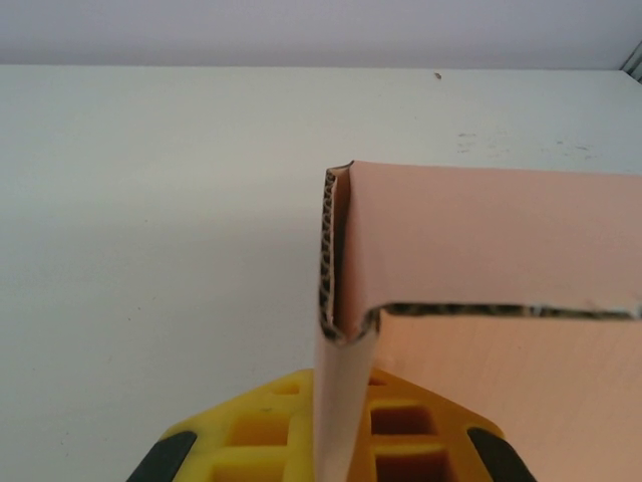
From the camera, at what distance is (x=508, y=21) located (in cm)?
45.8

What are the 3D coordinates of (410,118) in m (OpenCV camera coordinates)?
(0.100, -0.131, 0.423)

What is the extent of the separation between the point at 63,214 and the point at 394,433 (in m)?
0.287

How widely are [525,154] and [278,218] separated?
11.30 inches

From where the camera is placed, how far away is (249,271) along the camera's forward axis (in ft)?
0.897

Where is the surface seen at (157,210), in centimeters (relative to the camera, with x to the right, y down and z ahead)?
(-11.9, -2.3, 29.3)

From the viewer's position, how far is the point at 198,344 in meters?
0.236

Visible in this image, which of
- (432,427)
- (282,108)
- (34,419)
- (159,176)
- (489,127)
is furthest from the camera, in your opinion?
(489,127)

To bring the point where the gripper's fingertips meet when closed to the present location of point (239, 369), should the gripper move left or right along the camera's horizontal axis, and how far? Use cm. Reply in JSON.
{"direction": "left", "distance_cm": 4.8}

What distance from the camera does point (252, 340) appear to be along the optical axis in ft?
0.797

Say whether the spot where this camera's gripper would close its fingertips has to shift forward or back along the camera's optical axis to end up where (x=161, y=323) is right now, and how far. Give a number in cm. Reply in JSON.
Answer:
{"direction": "forward", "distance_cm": 14.7}

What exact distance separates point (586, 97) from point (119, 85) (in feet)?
1.874

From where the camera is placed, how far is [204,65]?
0.422m

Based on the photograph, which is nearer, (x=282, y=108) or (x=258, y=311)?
(x=258, y=311)

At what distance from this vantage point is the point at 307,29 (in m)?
0.412

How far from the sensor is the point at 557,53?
0.517 meters

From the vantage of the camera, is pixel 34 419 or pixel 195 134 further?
pixel 195 134

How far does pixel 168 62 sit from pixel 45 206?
211mm

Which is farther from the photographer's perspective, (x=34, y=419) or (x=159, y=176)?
(x=159, y=176)

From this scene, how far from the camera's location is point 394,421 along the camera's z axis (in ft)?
0.233

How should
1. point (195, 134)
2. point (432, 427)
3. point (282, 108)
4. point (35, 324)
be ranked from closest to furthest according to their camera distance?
point (432, 427) < point (35, 324) < point (195, 134) < point (282, 108)

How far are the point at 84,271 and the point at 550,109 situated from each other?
1.740ft

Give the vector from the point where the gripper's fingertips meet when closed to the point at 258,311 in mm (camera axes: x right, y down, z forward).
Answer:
(-41, 11, 163)

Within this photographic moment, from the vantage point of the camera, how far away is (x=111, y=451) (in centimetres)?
19.5

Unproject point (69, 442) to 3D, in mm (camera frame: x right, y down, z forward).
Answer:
(-124, 100, 194)

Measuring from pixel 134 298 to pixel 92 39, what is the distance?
0.279 meters

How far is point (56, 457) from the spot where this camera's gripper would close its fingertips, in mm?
176
